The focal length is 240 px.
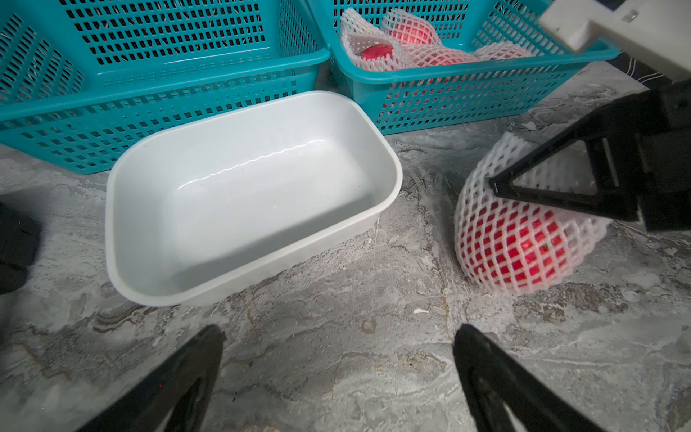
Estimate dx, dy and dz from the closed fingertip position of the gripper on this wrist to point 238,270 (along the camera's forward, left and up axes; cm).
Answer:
(7.6, 7.2, 0.7)

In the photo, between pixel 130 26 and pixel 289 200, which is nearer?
pixel 289 200

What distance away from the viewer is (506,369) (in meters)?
0.072

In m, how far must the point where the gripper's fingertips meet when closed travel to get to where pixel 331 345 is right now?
0.129

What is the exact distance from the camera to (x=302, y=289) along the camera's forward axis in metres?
0.229

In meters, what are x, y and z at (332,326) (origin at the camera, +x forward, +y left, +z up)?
(0.215, 0.008, -0.102)

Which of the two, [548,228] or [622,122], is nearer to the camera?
[622,122]

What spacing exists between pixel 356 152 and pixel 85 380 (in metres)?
0.306

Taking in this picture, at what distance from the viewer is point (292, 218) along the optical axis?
0.870 ft

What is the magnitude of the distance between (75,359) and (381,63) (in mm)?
352

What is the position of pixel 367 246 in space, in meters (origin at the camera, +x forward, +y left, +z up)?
(0.255, -0.029, -0.042)

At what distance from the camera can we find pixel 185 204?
0.265m

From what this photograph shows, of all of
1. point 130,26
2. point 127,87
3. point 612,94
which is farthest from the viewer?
point 612,94

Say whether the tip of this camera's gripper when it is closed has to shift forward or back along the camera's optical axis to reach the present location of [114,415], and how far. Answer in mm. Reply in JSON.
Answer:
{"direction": "back", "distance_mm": 38}

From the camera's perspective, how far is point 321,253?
0.248 m

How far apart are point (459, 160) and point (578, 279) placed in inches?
6.79

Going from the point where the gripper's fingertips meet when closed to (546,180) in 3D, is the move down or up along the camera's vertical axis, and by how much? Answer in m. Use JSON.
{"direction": "up", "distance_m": 0.066}

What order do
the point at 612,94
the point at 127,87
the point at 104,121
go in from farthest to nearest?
the point at 612,94, the point at 104,121, the point at 127,87

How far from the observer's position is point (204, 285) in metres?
0.165

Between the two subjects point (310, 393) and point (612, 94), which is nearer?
point (310, 393)

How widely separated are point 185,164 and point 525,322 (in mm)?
371

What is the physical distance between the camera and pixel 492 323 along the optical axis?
0.223 m

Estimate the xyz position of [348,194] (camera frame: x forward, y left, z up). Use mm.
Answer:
(286, -9, 11)

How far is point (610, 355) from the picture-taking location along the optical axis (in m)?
0.215

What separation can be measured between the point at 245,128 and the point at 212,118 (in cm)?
3.4

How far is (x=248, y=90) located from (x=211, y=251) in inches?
6.30

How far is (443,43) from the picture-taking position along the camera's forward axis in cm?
46.4
